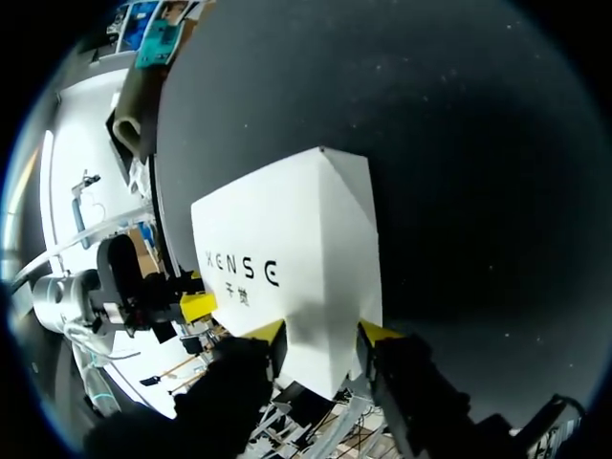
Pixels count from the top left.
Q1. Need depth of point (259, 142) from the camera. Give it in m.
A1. About 0.156 m.

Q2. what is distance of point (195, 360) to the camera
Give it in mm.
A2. About 2389 mm.

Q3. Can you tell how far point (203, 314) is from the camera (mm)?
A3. About 180 mm.

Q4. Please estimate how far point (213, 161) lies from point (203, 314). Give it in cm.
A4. About 18.5 cm.

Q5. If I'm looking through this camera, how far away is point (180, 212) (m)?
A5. About 0.377 m.

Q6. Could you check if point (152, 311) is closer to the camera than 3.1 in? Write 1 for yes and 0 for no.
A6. 0

